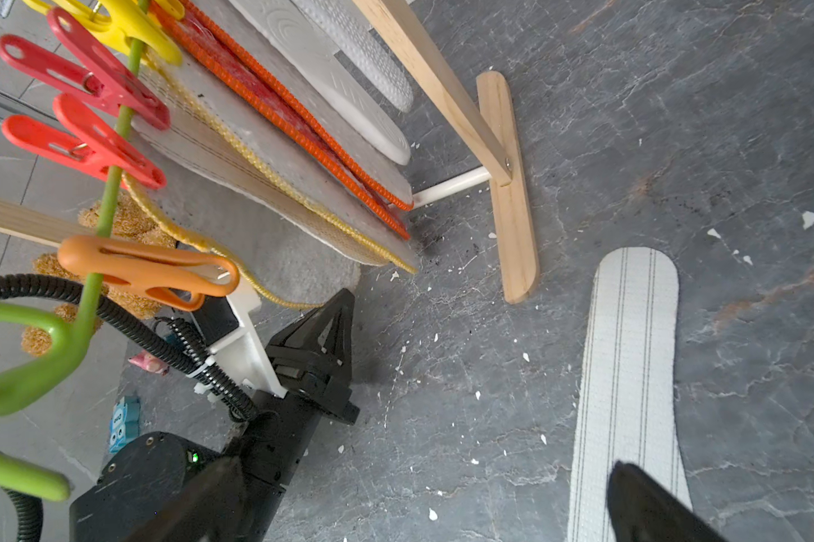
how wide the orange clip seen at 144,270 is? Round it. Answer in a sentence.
It's about 2 centimetres across.
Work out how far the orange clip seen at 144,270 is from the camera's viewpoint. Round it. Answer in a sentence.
It's roughly 15 centimetres from the lens.
